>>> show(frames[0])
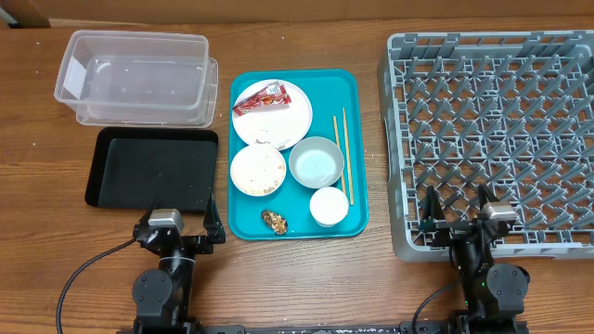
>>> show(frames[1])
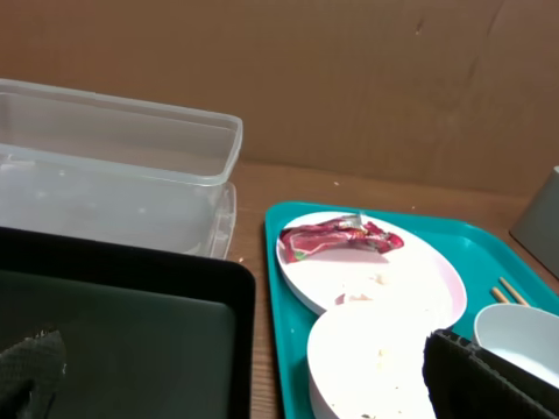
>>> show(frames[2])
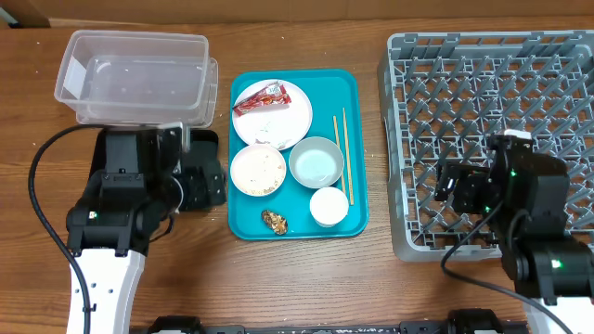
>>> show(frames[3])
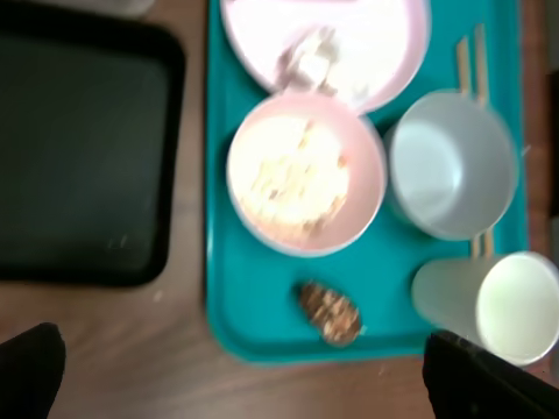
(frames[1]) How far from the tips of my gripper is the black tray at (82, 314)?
24.6 cm from the fingertips.

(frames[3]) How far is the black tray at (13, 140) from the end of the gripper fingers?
The fingertips are 25.7 cm from the black tray at (13, 140).

